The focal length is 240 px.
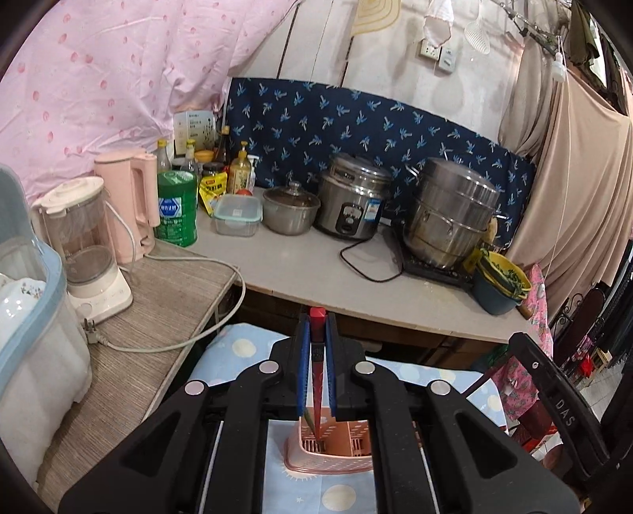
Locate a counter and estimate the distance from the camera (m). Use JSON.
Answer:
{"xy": [317, 269], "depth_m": 0.652}

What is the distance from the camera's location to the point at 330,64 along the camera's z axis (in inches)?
32.03

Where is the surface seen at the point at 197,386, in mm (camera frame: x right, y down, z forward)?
(-37, 40, 61)

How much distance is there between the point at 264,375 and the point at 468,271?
0.905 metres

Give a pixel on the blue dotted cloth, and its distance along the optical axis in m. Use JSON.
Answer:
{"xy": [237, 352], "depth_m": 0.423}

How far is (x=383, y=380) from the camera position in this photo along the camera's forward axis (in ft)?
0.218

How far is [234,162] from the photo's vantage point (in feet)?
2.716

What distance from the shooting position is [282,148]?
972mm

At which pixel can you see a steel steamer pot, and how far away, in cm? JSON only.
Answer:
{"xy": [451, 214], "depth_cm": 62.8}

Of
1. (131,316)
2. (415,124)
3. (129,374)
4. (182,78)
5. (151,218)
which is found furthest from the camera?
(415,124)

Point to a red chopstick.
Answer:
[317, 380]

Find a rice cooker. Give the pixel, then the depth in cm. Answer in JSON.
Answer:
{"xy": [352, 198], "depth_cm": 73.4}

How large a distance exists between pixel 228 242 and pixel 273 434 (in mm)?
508

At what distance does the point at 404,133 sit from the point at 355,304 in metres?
0.711

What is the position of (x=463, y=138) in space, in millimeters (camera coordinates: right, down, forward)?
(614, -495, 798)

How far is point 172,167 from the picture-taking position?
2.348 ft

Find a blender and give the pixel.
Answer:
(85, 245)

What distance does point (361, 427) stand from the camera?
0.918 feet

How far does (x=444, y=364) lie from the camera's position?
0.801 meters

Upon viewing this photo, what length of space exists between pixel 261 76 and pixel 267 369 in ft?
3.886

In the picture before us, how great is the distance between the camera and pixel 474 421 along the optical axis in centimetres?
4.3

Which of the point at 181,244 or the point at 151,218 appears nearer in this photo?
the point at 151,218

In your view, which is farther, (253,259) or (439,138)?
(439,138)
